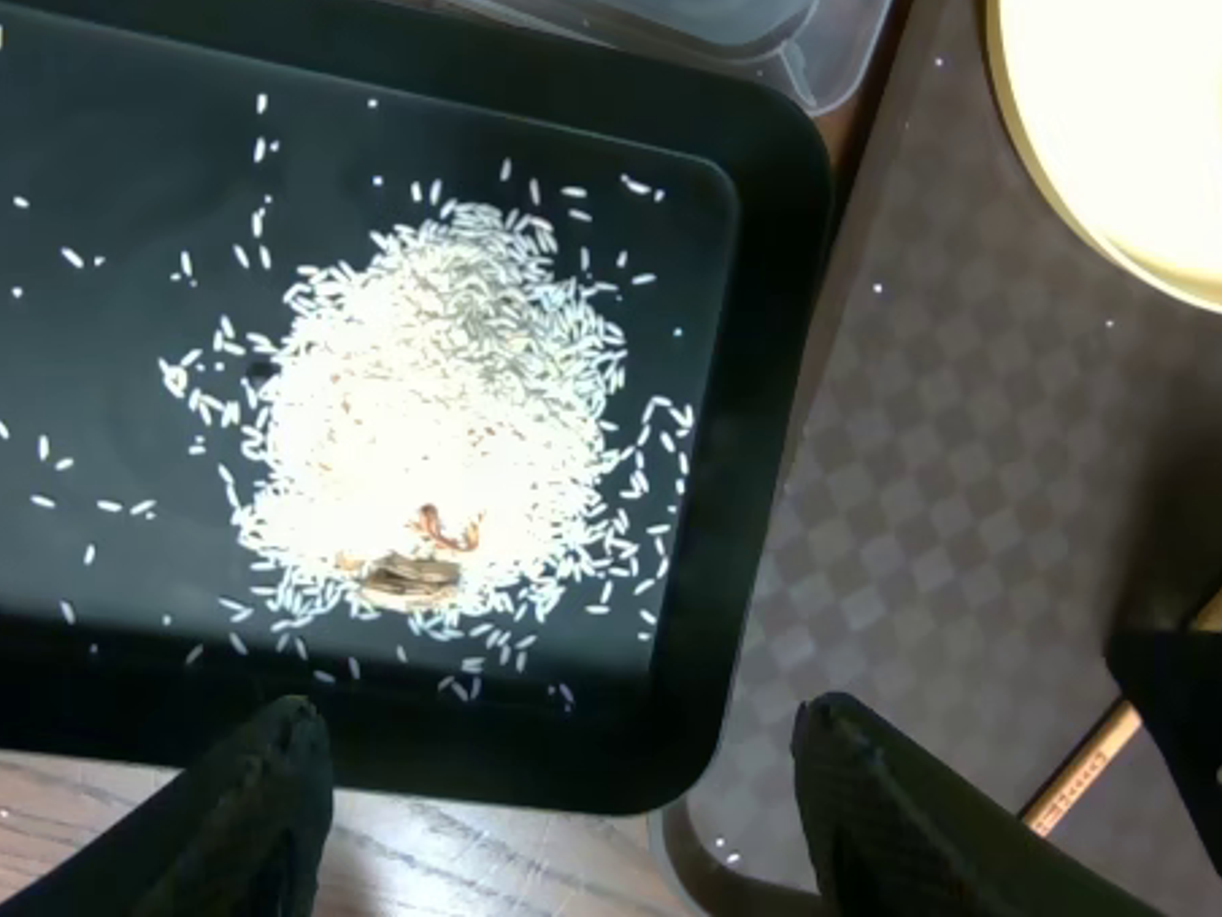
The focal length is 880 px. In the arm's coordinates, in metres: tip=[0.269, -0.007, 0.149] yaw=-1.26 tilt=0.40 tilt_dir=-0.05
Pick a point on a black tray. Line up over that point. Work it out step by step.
Black tray: at (95, 120)
Where the gripper would land: (472, 504)
Offset right in the image: about -0.097 m
Offset up in the image: about 0.100 m
Image right, in the arm's axes = (cos(yaw), sin(yaw)) = (cos(-1.26), sin(-1.26)) = (0.306, -0.952)
Image up, in the arm's axes = (-sin(yaw), cos(yaw)) = (0.952, 0.306)
Move = offset right * image right + offset up * image up = -0.097 * (0.306, -0.952) + 0.100 * (0.952, 0.306) = (0.066, 0.123) m
New position = tip + move = (0.269, -0.007) + (0.066, 0.123) = (0.335, 0.116) m
Distance to move = sqrt(0.066^2 + 0.123^2) = 0.140 m
Lined up to begin with (within 0.02 m)? 0.140 >= 0.02, so no
